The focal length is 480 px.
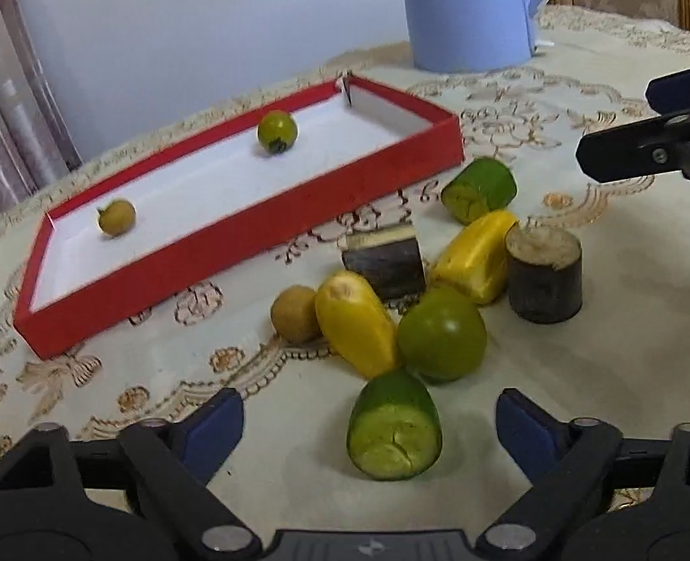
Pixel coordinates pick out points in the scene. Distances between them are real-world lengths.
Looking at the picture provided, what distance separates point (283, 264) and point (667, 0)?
1107 mm

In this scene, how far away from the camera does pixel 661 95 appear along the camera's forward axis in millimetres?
171

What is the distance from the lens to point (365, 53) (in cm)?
65.8

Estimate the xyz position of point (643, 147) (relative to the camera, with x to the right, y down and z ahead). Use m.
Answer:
(0.102, -0.046, 0.139)

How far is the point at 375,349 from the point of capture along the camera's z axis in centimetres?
18.9

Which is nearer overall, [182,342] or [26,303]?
[182,342]

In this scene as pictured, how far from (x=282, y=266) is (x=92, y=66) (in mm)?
1175

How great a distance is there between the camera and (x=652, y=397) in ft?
0.501

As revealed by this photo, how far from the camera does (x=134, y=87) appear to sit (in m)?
1.131

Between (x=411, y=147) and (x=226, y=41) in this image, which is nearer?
(x=411, y=147)

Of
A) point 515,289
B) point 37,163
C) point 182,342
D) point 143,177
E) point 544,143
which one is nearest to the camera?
point 515,289

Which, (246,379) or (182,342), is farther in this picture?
(182,342)

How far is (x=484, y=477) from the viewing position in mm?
151

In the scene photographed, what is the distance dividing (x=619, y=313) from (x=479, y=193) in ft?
0.323

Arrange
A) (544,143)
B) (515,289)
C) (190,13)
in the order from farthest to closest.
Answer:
(190,13), (544,143), (515,289)

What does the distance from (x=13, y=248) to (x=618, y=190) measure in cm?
54.6

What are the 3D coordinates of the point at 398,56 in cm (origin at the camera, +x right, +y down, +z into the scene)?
(6.9, -30.3, 60.4)

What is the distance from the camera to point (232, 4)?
3.396 feet

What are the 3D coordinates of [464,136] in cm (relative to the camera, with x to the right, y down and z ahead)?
(9.2, -11.2, 35.7)

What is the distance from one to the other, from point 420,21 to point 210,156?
0.290m

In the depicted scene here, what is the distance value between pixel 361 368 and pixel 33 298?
0.241 metres

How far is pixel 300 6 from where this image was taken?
1.051 meters

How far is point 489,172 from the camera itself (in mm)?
255
